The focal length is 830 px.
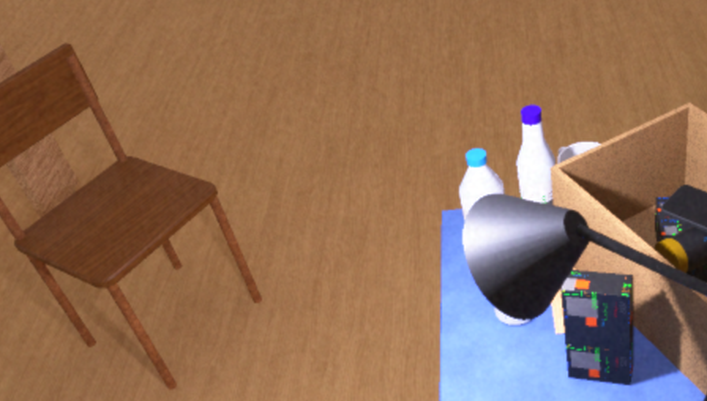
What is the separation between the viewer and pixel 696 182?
4.267ft

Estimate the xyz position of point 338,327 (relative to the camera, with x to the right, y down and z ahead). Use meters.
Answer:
(-0.044, 0.387, 2.525)

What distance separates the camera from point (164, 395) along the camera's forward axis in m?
2.48

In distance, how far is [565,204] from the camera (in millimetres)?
1205

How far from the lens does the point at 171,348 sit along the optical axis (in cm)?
262.5

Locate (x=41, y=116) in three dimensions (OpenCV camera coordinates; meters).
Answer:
(-0.848, -0.229, 2.410)

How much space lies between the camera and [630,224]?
131.0 centimetres

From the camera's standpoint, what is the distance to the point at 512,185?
2.86 metres

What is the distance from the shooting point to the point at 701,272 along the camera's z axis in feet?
3.83

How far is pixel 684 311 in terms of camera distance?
1000mm

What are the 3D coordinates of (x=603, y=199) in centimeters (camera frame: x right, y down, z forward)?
(39.5, -0.2, 127.4)

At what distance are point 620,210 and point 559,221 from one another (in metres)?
0.57

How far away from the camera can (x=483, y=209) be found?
0.84m
